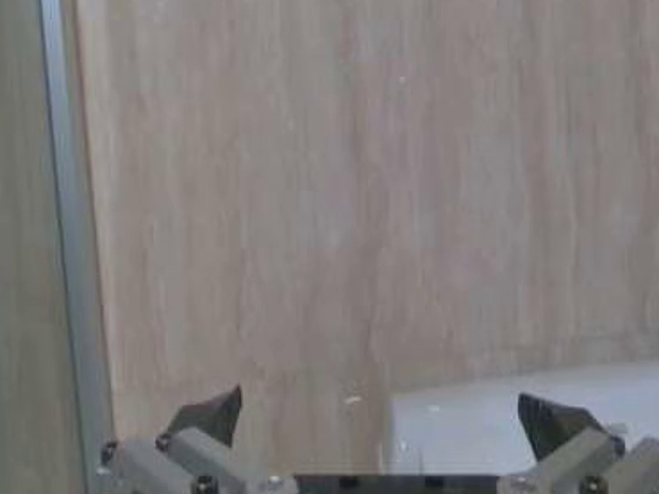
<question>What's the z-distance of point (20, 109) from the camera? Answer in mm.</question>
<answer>roughly 758 mm</answer>
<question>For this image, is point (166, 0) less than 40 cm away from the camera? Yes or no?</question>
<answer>no</answer>
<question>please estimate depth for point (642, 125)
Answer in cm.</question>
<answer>roughly 79.5 cm</answer>
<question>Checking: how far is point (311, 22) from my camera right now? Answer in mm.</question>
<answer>roughly 789 mm</answer>
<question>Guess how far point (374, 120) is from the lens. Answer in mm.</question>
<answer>roughly 795 mm</answer>
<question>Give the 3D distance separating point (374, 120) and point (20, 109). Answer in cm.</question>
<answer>roughly 45.6 cm</answer>
